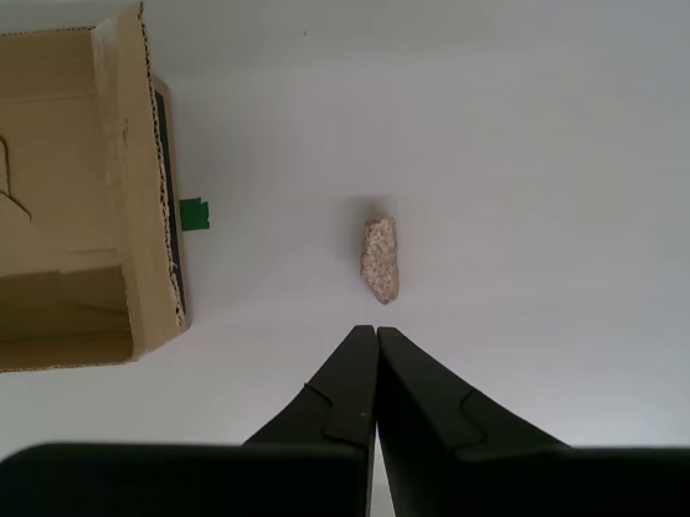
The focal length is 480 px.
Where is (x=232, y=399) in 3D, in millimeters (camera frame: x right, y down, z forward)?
(-93, 117, 393)

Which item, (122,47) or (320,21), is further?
(320,21)

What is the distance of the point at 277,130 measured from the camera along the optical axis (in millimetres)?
390

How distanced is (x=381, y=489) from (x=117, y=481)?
40.7 cm

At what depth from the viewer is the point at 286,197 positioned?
1.285 feet

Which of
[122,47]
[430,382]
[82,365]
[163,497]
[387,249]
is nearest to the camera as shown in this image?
[163,497]

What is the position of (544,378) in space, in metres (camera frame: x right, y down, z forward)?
(0.164, 0.099, 0.395)

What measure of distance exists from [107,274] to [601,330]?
1.336ft

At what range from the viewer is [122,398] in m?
0.392

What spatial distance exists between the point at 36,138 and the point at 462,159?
13.68 inches

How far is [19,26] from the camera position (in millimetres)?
385

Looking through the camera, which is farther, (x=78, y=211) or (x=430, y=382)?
(x=78, y=211)

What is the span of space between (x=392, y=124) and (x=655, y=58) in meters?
0.220

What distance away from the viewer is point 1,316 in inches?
14.93

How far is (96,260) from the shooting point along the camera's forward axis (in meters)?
0.385

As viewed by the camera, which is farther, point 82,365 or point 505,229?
point 505,229

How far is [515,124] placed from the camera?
0.390 m

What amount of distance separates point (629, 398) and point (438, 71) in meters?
0.311

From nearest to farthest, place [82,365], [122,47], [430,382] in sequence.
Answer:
[430,382], [122,47], [82,365]

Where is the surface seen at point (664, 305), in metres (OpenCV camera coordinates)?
(0.261, 0.039, 0.392)

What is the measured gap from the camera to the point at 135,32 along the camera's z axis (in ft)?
0.749

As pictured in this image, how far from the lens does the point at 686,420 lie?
0.393 metres

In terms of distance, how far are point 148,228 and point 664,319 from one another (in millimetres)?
397
